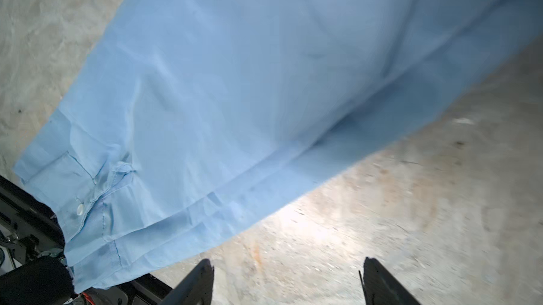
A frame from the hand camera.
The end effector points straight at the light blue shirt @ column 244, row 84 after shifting 3.2 centimeters to the left and 6.2 centimeters up.
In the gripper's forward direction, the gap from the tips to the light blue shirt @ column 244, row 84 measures 10.8 centimeters.
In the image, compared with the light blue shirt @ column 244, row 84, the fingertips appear lower.
